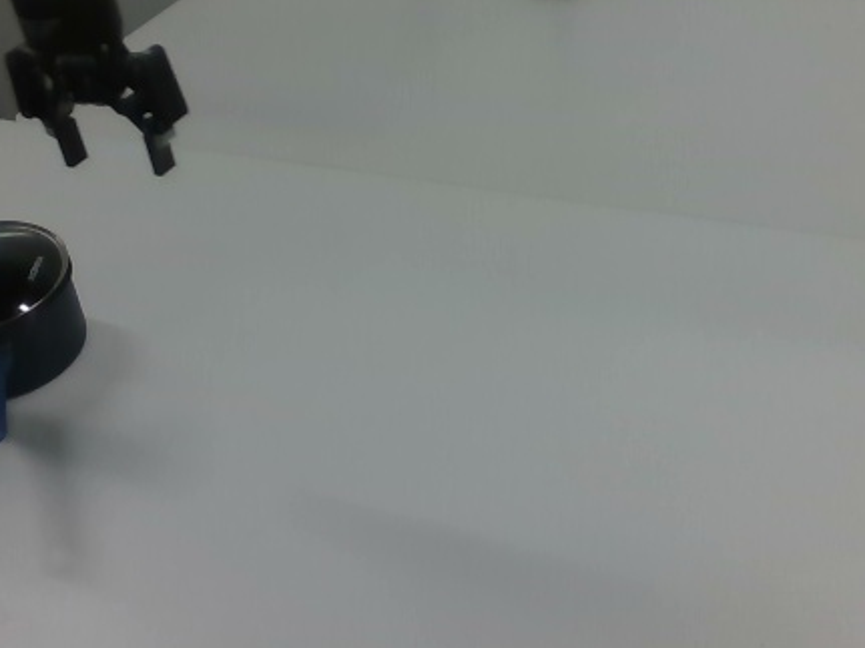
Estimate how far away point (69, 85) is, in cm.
95.5
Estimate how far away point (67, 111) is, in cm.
100.1
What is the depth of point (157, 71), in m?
0.92
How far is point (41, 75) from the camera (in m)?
0.99
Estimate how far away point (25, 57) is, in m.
0.97
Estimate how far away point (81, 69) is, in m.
0.94
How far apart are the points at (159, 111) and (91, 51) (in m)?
0.07
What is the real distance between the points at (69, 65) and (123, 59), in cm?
5.1
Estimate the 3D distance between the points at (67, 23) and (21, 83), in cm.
10.6
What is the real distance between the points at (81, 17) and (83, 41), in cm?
1.8
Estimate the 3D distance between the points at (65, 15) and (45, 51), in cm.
3.5
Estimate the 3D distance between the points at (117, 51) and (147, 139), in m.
0.07
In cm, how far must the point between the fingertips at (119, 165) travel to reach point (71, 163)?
4.4
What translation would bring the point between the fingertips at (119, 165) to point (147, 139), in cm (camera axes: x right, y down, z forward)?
3.2, -1.7, -4.7
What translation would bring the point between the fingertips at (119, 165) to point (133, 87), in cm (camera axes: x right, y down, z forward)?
1.9, -5.9, -3.8
